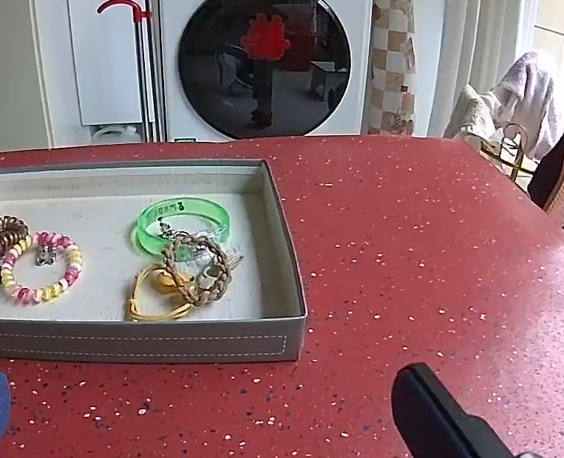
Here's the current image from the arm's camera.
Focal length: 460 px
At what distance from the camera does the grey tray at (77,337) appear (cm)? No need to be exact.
About 23 centimeters
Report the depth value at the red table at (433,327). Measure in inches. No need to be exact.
About 12 inches
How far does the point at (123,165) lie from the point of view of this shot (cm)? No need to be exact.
About 40 centimeters
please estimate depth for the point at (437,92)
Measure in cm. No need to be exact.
About 126 centimeters
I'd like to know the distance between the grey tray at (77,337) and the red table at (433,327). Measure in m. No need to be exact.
About 0.23 meters
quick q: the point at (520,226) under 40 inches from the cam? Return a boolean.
True
